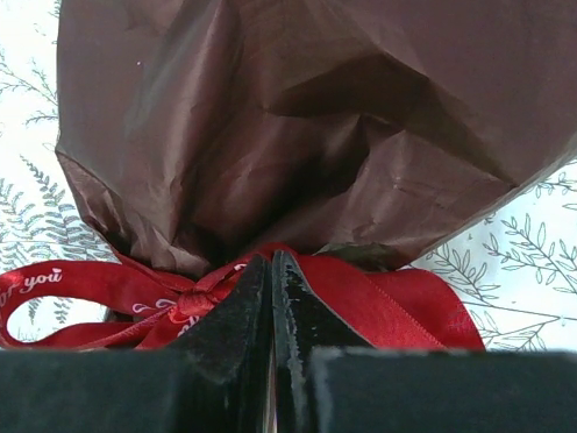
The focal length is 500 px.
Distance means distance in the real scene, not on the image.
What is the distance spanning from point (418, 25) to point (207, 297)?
0.12 m

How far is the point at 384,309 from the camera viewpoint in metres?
0.17

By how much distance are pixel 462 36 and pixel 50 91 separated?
21.2 cm

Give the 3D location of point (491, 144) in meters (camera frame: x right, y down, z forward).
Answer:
(0.052, -0.019, 0.131)

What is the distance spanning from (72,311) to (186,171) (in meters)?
0.17

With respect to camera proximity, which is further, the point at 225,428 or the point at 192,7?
the point at 192,7

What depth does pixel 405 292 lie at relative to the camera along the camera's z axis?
0.18 m

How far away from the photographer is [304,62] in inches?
5.41

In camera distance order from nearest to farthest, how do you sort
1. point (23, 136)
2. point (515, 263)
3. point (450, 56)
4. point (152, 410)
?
point (152, 410)
point (450, 56)
point (515, 263)
point (23, 136)

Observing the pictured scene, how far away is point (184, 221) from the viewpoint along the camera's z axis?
17.5cm

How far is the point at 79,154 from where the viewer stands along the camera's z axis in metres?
0.18

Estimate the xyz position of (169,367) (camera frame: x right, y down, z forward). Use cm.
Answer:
(-0.8, 1.0, 3.3)

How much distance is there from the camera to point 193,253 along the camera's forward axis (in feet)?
0.60

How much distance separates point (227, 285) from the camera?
7.10 inches

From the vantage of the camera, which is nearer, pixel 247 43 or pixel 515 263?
pixel 247 43

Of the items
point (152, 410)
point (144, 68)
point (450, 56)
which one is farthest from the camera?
point (144, 68)

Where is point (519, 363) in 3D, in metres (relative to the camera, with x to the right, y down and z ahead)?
(0.015, 0.010, 0.033)

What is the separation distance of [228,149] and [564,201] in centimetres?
12.7

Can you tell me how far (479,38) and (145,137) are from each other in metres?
0.10

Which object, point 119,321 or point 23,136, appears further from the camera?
point 23,136

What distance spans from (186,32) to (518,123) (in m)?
0.09

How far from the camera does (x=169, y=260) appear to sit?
0.19 m

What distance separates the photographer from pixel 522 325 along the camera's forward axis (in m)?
0.21
